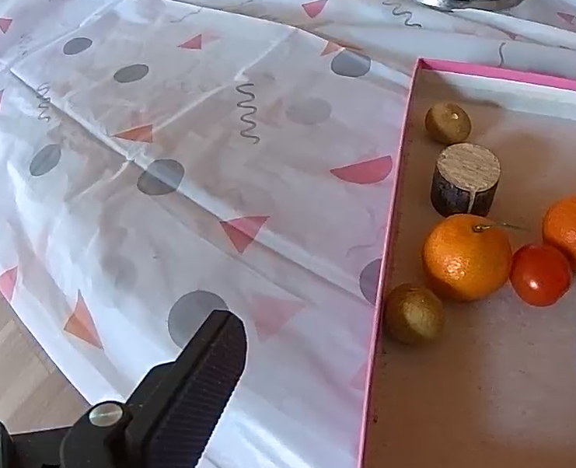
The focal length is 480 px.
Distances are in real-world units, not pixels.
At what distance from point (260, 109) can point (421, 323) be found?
200mm

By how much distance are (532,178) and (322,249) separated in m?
0.135

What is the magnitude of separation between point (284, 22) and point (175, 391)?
0.390 meters

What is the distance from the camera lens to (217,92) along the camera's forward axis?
34.2 centimetres

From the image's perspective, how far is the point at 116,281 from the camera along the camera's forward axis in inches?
9.57

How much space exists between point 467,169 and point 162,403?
0.198 metres

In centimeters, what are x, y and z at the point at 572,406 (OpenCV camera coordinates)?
(11.7, 7.9, 17.1)

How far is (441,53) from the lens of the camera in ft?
1.153

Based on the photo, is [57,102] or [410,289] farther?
[57,102]

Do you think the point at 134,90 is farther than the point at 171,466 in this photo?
Yes

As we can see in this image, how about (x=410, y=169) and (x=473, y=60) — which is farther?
(x=473, y=60)

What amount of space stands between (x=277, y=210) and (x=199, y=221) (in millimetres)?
43

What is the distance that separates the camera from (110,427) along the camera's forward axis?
7.7cm

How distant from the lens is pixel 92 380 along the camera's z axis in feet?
0.771

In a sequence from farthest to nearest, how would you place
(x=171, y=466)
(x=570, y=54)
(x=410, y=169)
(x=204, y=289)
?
(x=570, y=54), (x=410, y=169), (x=204, y=289), (x=171, y=466)

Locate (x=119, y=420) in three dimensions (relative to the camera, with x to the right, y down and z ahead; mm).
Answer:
(-32, 34, 79)

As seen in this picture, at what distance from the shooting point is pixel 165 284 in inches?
9.31

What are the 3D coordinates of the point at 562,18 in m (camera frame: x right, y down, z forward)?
(0.280, -0.227, 0.404)

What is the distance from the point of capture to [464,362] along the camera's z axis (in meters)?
0.193

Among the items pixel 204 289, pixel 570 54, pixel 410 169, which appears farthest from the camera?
pixel 570 54

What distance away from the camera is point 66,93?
360 millimetres

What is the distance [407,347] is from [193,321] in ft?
0.325

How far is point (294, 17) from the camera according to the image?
1.368ft
